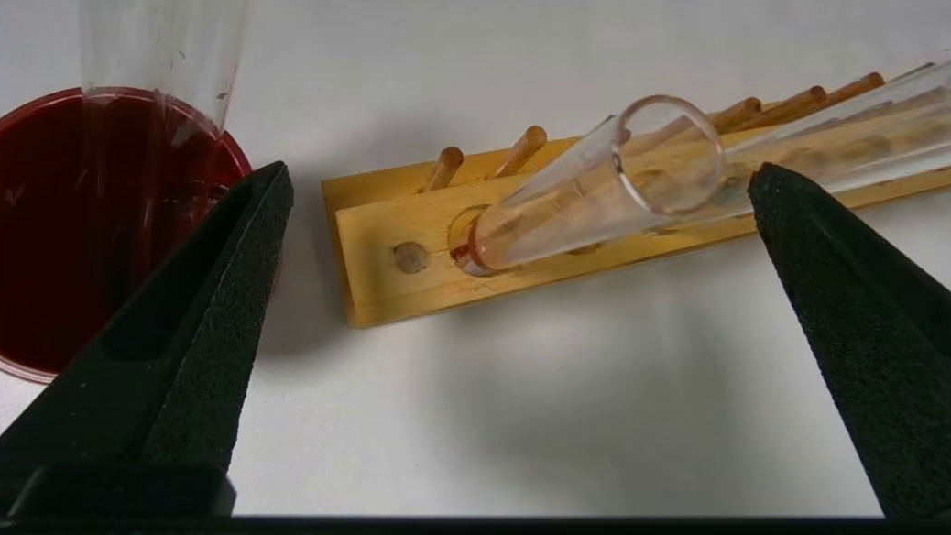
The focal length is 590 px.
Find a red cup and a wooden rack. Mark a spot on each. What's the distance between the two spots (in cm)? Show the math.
Red cup: pixel (25, 300), depth ≈ 17.5 cm
Wooden rack: pixel (395, 208), depth ≈ 17.4 cm
Difference in the image plane ≈ 11.4 cm
Depth difference = 17.5 − 17.4 = 0.1 cm
Total distance = √(difference in the image plane² + depth difference²) = √(11.4² + 0.1²) = 11.4 cm
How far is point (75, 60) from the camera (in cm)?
25.4
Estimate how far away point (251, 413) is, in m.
0.236
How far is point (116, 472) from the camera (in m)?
0.061
